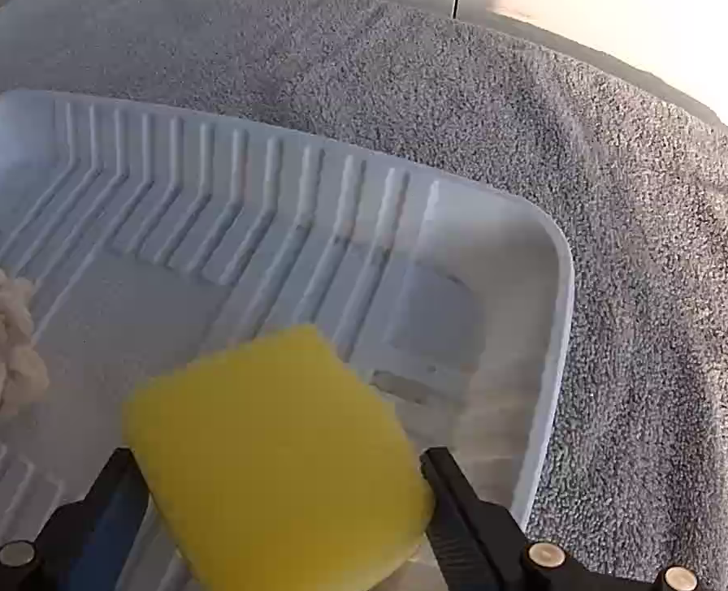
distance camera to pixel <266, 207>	190 mm.
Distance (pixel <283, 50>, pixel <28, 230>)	170 mm.
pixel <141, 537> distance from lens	125 mm.
